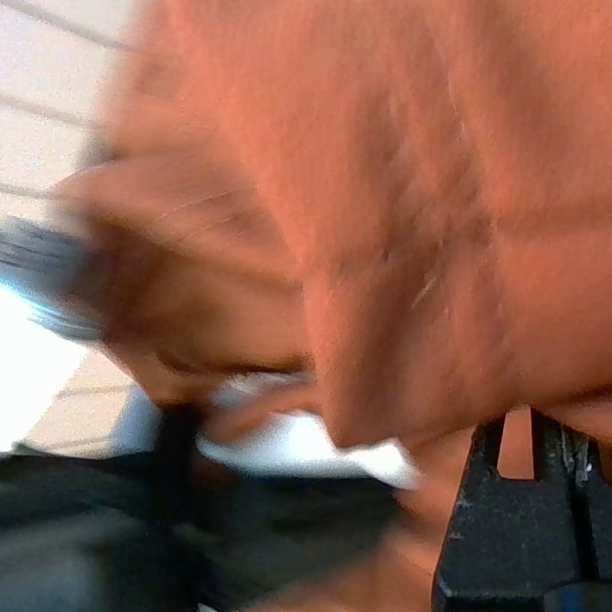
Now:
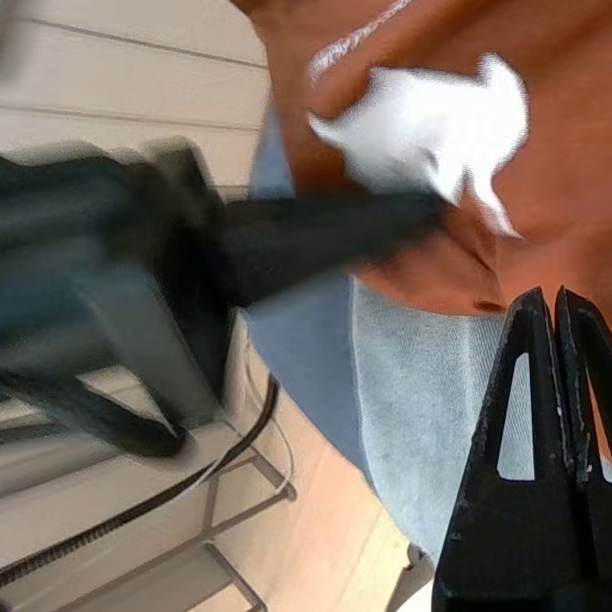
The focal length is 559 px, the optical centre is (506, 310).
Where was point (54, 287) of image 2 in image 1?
out of view
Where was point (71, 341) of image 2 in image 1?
out of view
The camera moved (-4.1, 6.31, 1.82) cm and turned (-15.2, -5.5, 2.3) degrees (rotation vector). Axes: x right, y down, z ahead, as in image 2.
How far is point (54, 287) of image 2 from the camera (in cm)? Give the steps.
In image 1: out of view, so can't triangulate
Depth by eye: about 14.2 cm
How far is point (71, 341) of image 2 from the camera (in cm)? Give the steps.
In image 1: out of view, so can't triangulate
Depth by eye: about 14.9 cm
